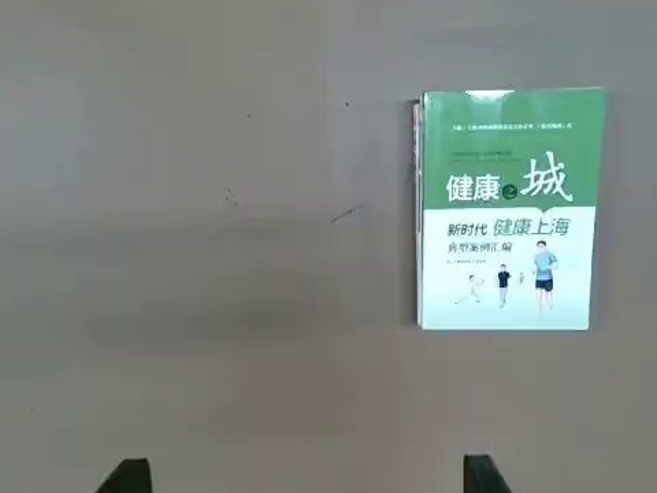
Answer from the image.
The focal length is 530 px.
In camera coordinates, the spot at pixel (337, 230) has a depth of 0.581 meters.
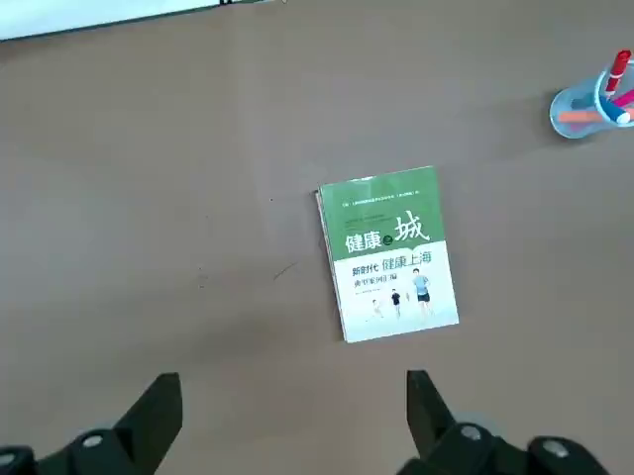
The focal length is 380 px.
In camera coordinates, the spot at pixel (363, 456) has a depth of 0.625 meters.
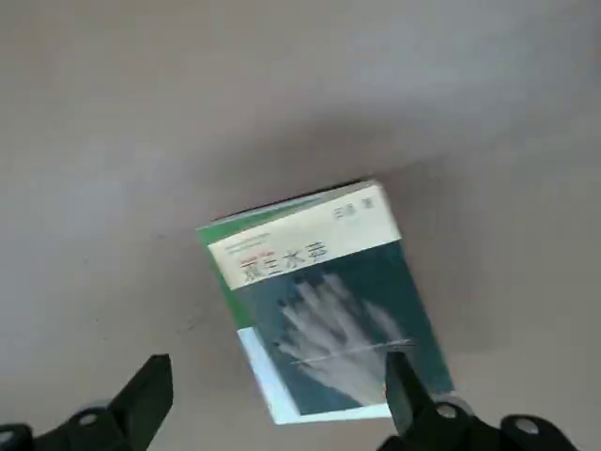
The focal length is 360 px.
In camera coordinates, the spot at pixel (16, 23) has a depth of 0.369 meters.
